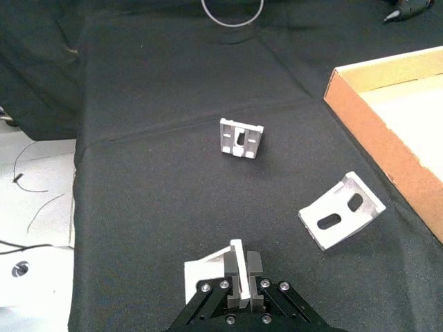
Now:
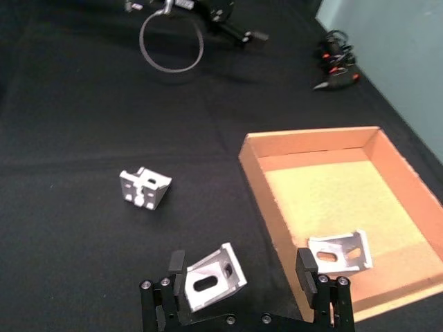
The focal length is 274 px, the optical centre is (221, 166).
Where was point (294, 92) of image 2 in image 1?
[362, 28]
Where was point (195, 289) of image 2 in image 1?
[320, 227]
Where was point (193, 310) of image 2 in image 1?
[324, 247]
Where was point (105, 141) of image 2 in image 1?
[187, 103]
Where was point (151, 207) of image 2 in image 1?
[251, 155]
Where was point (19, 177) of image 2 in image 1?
[118, 146]
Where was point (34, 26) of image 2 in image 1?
[93, 15]
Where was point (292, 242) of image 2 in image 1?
[420, 165]
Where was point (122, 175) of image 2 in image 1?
[222, 122]
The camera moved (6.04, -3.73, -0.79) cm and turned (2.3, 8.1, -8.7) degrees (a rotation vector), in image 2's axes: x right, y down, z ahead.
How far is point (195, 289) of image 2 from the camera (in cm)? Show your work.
Match in image 1: (320, 227)
Lens distortion: small
Corrected for the turn = (320, 227) rotated by (-2.3, -8.1, 8.7) degrees = (268, 247)
Shift in x = 268 - 195 = 73 px
Pixels from centre = 268 - 221 = 47 px
Depth = (focal length * move right - pixels from centre * move ahead) / shift = (274 * 6.04 - 47 * (-0.79)) / 73 = (1654.96 - (-37.13)) / 73 = 1692.09 / 73 = 23.2 cm
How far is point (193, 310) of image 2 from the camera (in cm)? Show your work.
Match in image 1: (324, 247)
Lens distortion: small
Corrected for the turn = (324, 247) rotated by (-2.3, -8.1, 8.7) degrees = (269, 267)
Shift in x = 269 - 193 = 76 px
Pixels from centre = 269 - 221 = 48 px
Depth = (focal length * move right - pixels from centre * move ahead) / shift = (274 * 6.04 - 48 * (-0.79)) / 76 = (1654.96 - (-37.92)) / 76 = 1692.88 / 76 = 22.3 cm
